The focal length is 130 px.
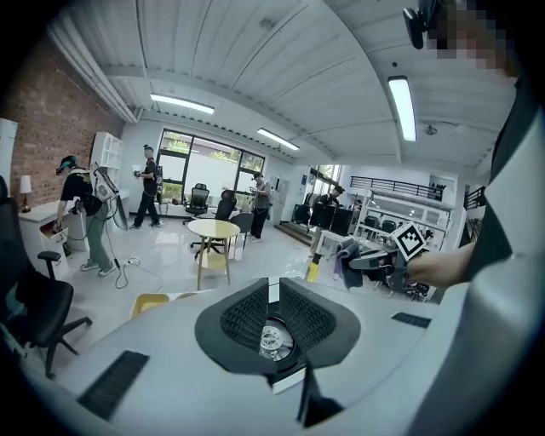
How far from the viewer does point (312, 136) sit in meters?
3.092

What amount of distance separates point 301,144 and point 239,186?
2.629 metres

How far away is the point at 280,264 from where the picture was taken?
2467 mm

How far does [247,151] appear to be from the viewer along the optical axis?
4.470m

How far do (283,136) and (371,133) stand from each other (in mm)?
2423

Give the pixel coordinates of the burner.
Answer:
(274, 339)

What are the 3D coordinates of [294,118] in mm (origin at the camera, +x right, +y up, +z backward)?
(477, 2202, -2473)

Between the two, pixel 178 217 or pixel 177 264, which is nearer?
pixel 177 264

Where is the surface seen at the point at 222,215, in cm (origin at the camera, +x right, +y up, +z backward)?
(-81.1, 2.2, -199.6)

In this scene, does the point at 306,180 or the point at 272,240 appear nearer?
the point at 272,240

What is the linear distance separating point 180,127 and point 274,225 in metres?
4.761

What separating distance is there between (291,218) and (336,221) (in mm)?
3253

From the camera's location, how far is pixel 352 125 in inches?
82.81

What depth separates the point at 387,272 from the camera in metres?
0.226

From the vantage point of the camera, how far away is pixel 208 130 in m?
3.257

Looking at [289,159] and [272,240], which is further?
[289,159]

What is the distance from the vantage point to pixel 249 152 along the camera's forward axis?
4.528 metres

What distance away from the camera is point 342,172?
18.808 ft
